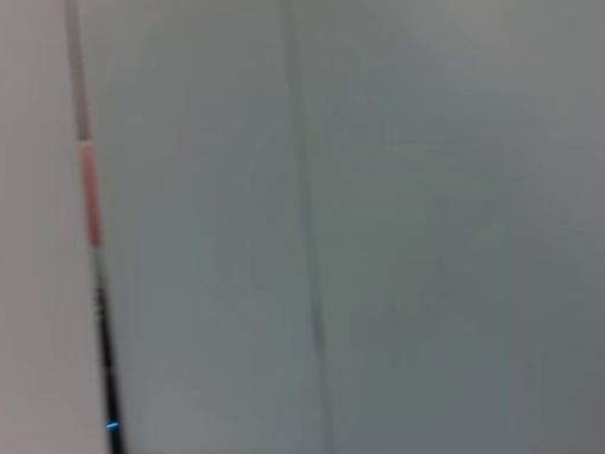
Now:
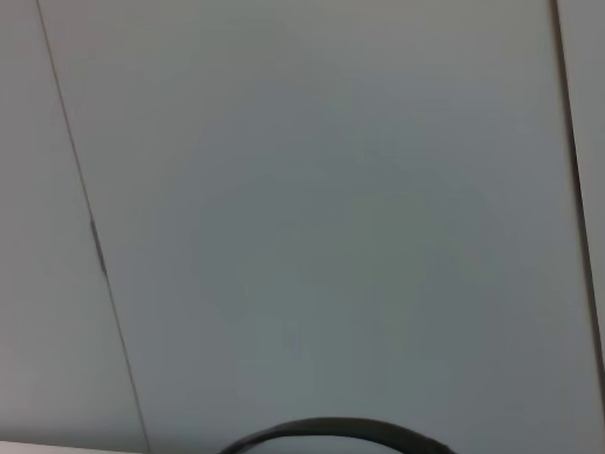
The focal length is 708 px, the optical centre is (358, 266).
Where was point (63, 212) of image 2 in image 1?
[289, 293]
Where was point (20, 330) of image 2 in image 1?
[237, 386]
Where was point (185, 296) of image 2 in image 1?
[382, 376]
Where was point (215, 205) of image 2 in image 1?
[418, 302]
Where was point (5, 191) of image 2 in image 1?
[244, 271]
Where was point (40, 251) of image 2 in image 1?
[264, 323]
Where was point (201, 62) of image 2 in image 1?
[421, 185]
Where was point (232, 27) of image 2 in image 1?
[452, 160]
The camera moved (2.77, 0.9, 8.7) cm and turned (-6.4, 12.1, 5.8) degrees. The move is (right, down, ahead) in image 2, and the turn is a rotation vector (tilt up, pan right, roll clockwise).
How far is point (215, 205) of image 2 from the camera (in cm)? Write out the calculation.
Match in image 1: (418, 302)
Lens distortion: small
Without the rotation = (418, 302) rotated by (6.4, -12.1, -5.8) degrees = (267, 224)
Shift in x = 267 - 215 = 52 px
Pixels from centre = 267 - 358 = -91 px
Depth = (focal length · move right - pixels from centre · move ahead) / shift = (708 · 2.77 - (-91) · 8.7) / 52 = (1961.16 - (-791.7)) / 52 = 2752.86 / 52 = 52.9 cm
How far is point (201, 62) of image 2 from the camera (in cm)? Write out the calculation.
Match in image 1: (421, 185)
Lens distortion: small
Without the rotation = (421, 185) rotated by (6.4, -12.1, -5.8) degrees = (258, 104)
Shift in x = 258 - 201 = 57 px
Pixels from centre = 258 - 358 = -100 px
Depth = (focal length · move right - pixels from centre · move ahead) / shift = (708 · 2.77 - (-100) · 8.7) / 57 = (1961.16 - (-870)) / 57 = 2831.16 / 57 = 49.7 cm
